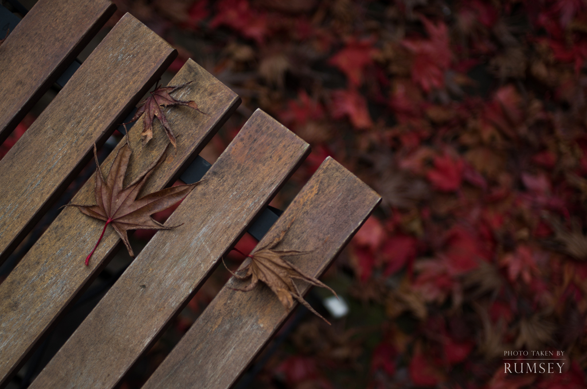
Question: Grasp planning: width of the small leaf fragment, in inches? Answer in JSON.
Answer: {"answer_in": 1.6}

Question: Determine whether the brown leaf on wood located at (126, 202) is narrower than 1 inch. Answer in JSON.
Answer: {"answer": false}

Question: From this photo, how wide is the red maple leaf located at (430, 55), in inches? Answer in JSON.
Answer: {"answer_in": 2.6}

